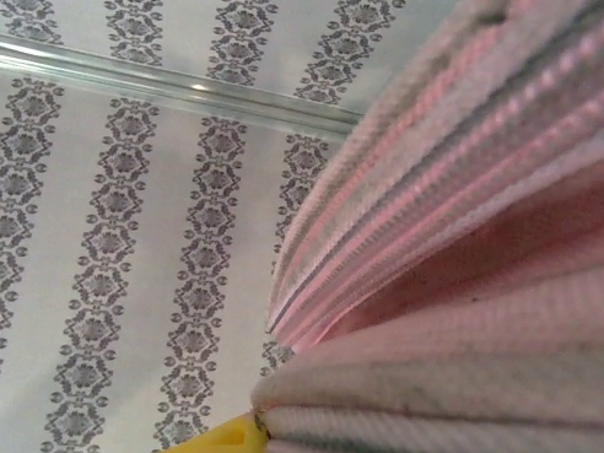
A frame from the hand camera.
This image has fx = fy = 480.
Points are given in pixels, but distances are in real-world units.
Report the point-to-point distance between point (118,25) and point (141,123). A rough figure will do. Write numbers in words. fourteen centimetres
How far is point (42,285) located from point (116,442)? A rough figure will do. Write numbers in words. twenty-three centimetres
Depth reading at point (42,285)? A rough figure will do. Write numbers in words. sixty-one centimetres
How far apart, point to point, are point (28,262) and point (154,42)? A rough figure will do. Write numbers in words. thirty-four centimetres
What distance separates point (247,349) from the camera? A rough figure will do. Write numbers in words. sixty-seven centimetres
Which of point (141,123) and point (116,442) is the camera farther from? point (141,123)
